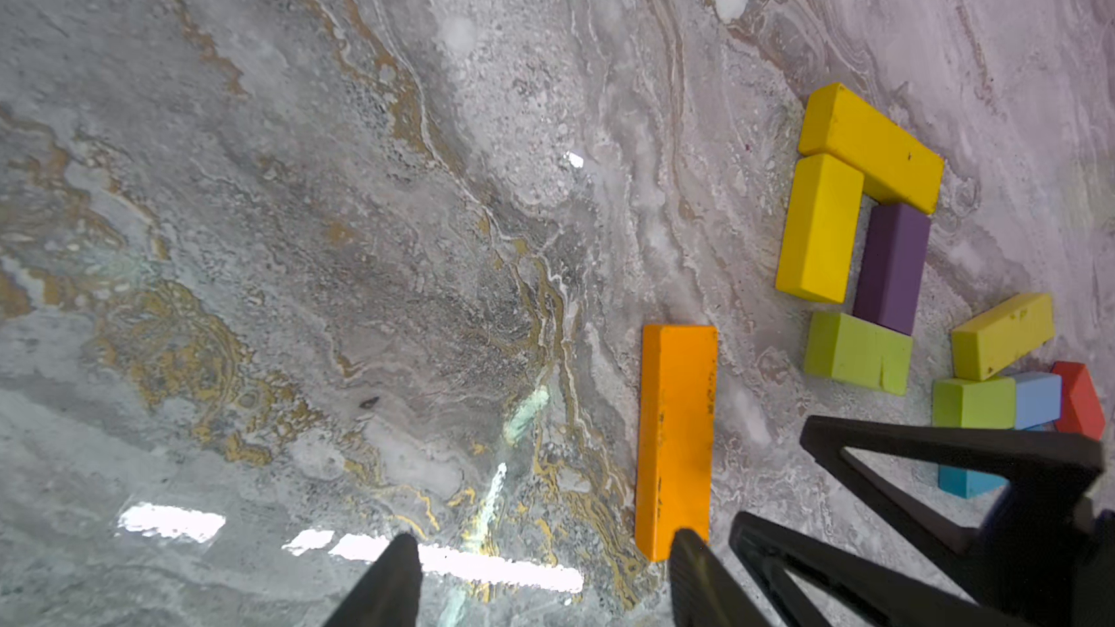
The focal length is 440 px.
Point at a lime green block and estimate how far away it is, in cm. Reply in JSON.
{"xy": [856, 354], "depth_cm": 21.6}
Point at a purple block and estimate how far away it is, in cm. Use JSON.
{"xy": [891, 269], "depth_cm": 22.6}
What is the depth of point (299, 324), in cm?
13.5
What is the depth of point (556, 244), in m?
0.168
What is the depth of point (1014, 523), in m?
0.144
